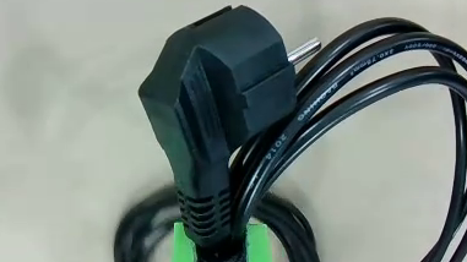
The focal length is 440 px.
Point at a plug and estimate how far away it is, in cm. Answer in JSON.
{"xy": [218, 86], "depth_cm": 10.8}
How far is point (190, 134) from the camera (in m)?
0.109
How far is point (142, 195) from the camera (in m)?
0.288
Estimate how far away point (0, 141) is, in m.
0.273
